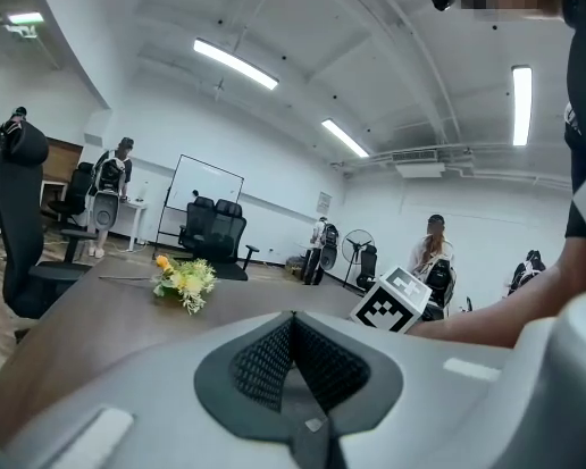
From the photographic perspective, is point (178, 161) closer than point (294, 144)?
Yes

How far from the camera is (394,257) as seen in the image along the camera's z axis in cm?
342.0

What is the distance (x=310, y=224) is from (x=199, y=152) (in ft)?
10.119

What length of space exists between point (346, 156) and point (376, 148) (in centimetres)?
78.5

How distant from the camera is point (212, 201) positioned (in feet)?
8.744

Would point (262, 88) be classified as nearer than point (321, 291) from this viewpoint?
No

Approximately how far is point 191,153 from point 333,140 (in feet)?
9.794

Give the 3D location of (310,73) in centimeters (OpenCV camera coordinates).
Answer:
(27.6, -250.2, 204.1)

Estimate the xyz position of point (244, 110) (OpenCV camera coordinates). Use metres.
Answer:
(-0.993, -2.544, 2.976)

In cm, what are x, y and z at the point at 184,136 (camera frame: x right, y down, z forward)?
(-195.2, -175.1, 251.2)

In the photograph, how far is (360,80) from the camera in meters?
1.919

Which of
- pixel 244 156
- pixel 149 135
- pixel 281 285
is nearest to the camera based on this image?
pixel 281 285

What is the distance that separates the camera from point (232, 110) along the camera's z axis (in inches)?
112.23

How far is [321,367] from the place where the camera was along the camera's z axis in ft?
0.264

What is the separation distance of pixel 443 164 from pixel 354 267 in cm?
288.0

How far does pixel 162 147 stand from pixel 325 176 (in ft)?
12.380

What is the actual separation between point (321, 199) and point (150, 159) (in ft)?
12.933

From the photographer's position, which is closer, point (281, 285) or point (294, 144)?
point (281, 285)

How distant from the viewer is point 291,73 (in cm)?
206.0

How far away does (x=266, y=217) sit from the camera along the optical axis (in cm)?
377.0

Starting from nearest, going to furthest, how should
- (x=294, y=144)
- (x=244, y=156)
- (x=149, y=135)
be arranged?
(x=149, y=135) → (x=244, y=156) → (x=294, y=144)

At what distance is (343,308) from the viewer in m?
0.689

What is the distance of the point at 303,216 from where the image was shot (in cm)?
433.2
